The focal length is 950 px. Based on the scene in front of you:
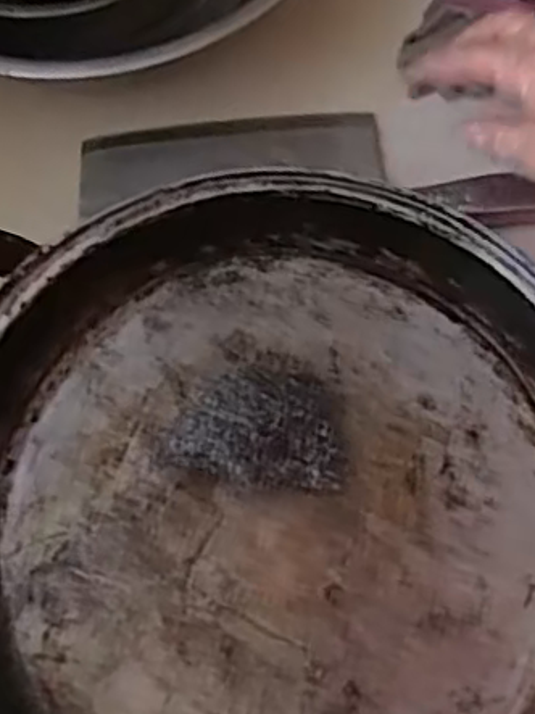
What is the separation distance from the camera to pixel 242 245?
0.55 m

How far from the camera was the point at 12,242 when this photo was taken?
485 mm

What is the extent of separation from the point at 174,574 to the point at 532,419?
20.1cm

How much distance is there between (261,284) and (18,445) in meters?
0.16

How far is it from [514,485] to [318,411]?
0.11 meters

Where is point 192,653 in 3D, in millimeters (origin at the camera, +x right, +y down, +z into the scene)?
(-36, 142, 476)

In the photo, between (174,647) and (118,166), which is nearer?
(174,647)

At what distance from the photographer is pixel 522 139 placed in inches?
17.71

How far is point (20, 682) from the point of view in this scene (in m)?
0.48

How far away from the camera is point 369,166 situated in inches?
23.46

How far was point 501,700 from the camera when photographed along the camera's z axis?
1.523 ft

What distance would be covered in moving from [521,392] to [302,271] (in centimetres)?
13.7

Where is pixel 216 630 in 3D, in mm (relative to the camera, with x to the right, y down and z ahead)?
(-25, 132, 478)

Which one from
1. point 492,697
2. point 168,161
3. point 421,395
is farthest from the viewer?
point 168,161

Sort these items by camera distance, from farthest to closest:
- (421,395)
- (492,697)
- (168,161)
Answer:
(168,161)
(421,395)
(492,697)

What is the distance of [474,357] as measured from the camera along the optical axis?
0.52 meters

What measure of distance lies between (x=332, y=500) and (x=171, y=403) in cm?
10.0

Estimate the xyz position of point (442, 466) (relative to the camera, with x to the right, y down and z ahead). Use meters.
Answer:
(0.091, 0.056, 0.501)

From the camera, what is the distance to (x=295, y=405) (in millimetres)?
489

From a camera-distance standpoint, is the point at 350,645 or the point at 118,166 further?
the point at 118,166

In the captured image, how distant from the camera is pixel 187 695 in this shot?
0.47 metres

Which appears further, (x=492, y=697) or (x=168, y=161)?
(x=168, y=161)

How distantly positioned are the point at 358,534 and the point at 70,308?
20.0 cm
